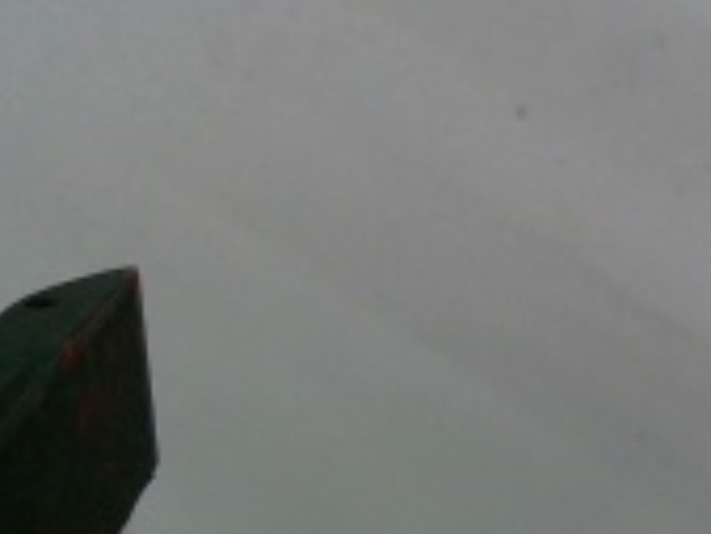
The distance between the lens and pixel (338, 355) is 0.185 meters.
The camera sees pixel (654, 166) at a depth of 0.173 meters.
Pixel (208, 128) lies at roughly 0.195 meters from the camera.
From the lens, pixel (448, 460) is about 0.179 meters away.
From the lens, pixel (481, 452) is about 0.177 meters away.
Pixel (570, 304) is at a depth of 0.175 meters.
Along the camera's viewing axis, pixel (225, 35) is 0.195 meters out.
